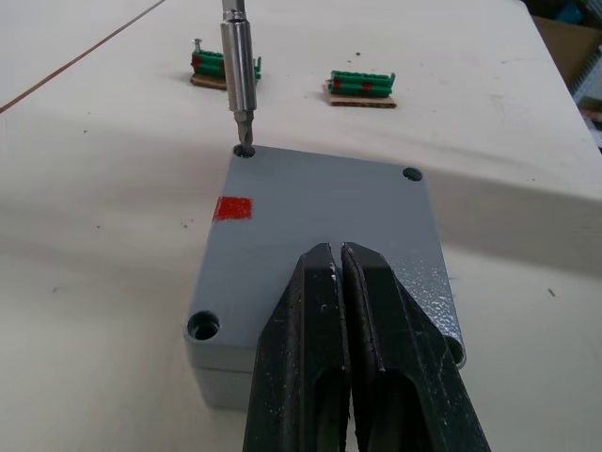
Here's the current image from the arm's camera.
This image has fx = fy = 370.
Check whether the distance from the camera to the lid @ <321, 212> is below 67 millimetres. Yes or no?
No.

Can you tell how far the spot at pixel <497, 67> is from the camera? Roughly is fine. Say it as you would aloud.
Three hundred sixty millimetres.

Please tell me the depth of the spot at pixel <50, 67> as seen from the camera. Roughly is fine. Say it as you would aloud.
Two hundred forty millimetres.

